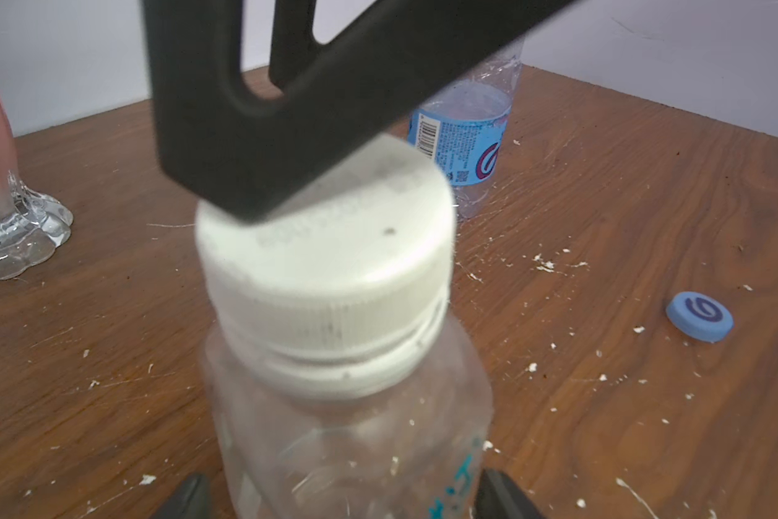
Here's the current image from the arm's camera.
Left/right direction to push the white cap near 325,259 to the blue cap near 699,314: right.
If the robot picked up the blue-labelled bottle near 468,137, it would carry it to the white cap near 325,259 by moving it to the left in the frame.
In distance from the camera, the white cap near 325,259 compared with the blue-labelled bottle near 468,137 is closer.
Gripper direction (vertical, image) to get away from the blue-labelled bottle near 468,137: down.
toward the blue cap near 699,314, the camera-relative depth direction for the white cap near 325,259: farther
Looking at the image, the blue-labelled bottle near 468,137 is positioned relative to the blue cap near 699,314 in this vertical direction: up.
In image terms, the vertical direction the blue-labelled bottle near 468,137 must move to reach the white cap near 325,259 is down.
